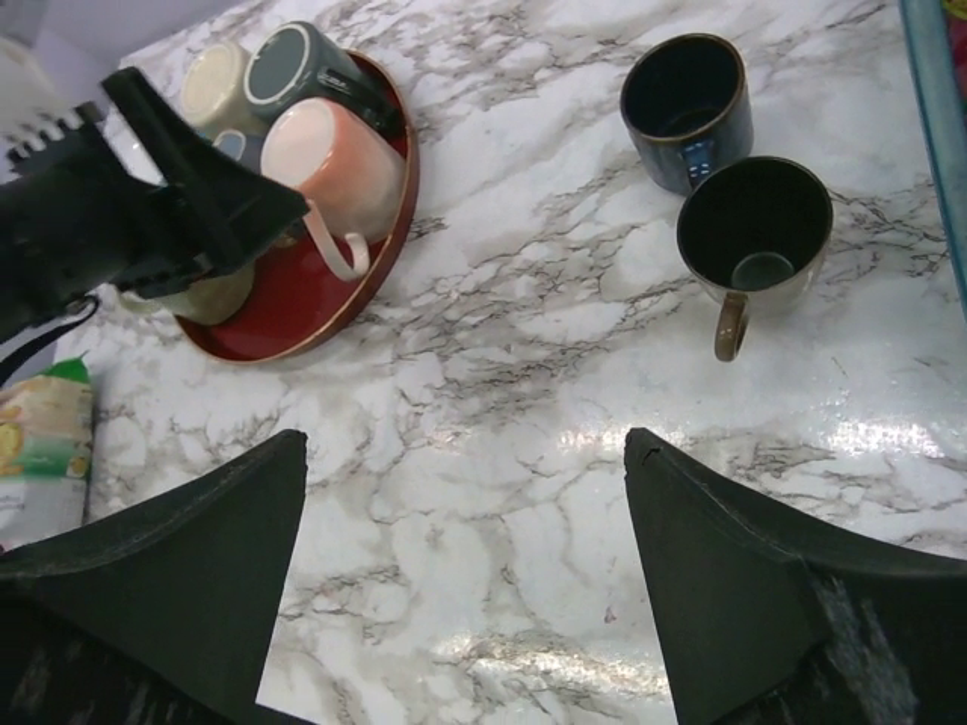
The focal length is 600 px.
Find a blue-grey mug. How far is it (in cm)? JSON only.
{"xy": [686, 112], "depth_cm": 36.5}
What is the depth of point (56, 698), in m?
0.064
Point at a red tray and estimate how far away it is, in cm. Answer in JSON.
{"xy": [296, 305], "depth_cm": 52.1}
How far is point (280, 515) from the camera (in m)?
0.127
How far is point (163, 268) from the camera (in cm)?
29.8
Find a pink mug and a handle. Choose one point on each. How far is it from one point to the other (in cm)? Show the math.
Pink mug: at (321, 150), depth ≈ 41.4 cm
Handle: at (733, 317), depth ≈ 27.8 cm
Offset across the image ≈ 26.6 cm
Depth offset = 41.4 - 27.8 = 13.6 cm
Total distance = √(offset across the image² + depth offset²) = √(26.6² + 13.6²) = 29.9 cm
